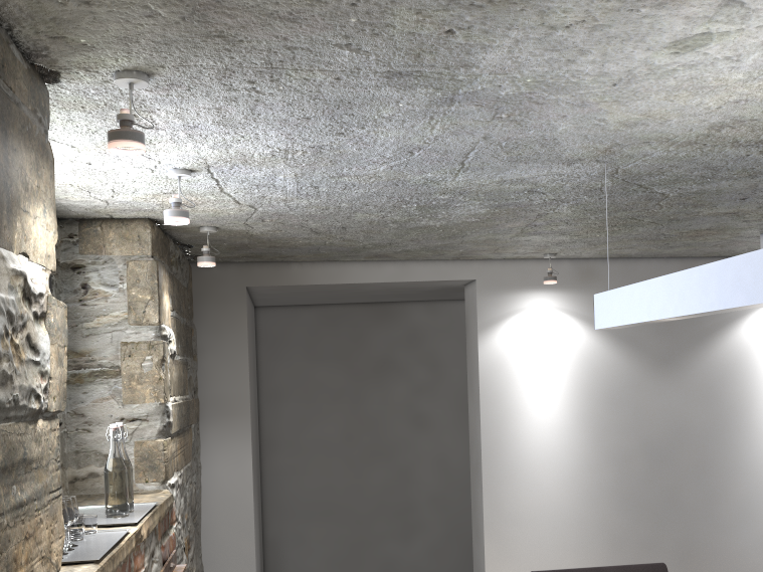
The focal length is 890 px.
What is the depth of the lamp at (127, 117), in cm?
186.1
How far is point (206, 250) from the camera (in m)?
3.710
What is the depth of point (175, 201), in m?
2.682
